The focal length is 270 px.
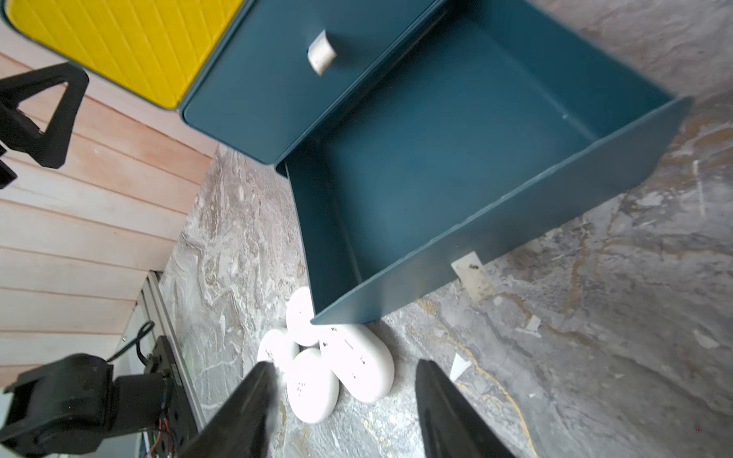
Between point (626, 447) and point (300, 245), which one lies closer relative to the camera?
point (626, 447)

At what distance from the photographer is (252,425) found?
7.3cm

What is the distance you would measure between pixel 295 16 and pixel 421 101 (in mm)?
124

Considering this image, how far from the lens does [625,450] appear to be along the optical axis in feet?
0.42

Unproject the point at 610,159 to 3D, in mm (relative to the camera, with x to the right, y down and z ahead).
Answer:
(93, -25, 110)

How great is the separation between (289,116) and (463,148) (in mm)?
127

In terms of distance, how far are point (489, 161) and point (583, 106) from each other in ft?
0.17

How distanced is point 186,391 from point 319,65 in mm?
413

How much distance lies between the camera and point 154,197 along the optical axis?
1.688 feet

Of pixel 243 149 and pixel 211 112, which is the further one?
pixel 243 149

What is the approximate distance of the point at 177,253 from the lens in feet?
1.67

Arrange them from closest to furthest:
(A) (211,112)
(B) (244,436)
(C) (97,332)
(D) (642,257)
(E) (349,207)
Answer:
(B) (244,436), (D) (642,257), (A) (211,112), (E) (349,207), (C) (97,332)

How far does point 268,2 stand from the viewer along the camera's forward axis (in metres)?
0.12

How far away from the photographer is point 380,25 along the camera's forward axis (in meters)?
0.15

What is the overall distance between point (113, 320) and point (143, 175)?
294 mm

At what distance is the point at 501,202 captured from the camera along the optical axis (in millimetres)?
111

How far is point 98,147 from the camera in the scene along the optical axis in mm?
435

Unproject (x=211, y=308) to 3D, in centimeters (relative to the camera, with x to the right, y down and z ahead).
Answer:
(-22.4, 10.7, 37.5)

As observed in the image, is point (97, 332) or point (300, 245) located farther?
point (97, 332)

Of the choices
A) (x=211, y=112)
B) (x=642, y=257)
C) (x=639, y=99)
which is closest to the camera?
(x=639, y=99)

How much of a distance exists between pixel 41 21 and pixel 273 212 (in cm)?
24.5

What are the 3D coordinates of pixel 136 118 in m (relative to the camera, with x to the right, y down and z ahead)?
(-0.425, -0.190, 0.459)

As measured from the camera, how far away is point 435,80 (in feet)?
0.73
